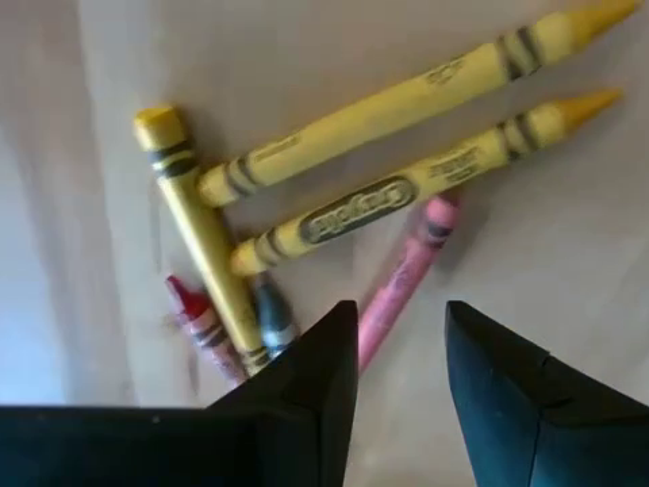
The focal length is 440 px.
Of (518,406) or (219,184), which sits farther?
(219,184)

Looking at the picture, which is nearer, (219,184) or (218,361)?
(219,184)

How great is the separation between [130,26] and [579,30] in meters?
0.084

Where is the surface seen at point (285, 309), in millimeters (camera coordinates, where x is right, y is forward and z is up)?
(-10, 123, -18)

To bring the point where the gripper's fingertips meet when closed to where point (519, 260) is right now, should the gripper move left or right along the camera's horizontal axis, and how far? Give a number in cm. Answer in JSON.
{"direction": "right", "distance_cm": 2.9}

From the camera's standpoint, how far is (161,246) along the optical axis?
118 mm

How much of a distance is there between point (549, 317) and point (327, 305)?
0.204 feet

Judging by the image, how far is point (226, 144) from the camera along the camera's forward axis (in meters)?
0.100

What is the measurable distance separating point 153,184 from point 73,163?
18 millimetres

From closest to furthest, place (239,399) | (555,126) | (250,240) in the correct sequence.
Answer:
(239,399) → (555,126) → (250,240)

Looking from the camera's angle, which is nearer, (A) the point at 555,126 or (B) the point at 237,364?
(A) the point at 555,126

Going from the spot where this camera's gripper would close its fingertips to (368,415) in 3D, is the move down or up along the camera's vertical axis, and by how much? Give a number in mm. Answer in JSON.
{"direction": "down", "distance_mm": 39}

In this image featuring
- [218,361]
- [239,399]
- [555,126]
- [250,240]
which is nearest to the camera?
[239,399]

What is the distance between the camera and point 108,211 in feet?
0.374

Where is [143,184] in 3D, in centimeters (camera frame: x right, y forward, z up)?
(-4.3, 10.8, 1.4)

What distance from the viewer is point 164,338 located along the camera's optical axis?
13.7cm

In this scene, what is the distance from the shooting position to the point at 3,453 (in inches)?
1.45

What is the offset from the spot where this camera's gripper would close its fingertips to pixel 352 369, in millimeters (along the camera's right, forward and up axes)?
(-15, -23, -4)

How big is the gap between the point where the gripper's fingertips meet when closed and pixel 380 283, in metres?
0.014

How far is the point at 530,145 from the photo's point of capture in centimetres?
8.6

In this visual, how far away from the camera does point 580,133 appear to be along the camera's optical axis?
89 mm

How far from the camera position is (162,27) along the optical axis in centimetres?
8.8

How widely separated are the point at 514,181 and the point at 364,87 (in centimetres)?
4.0

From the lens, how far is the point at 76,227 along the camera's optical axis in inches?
4.63

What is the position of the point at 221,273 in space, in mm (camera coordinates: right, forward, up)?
(-26, 113, -8)

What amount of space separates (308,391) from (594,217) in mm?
80

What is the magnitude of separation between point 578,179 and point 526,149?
1.9 cm
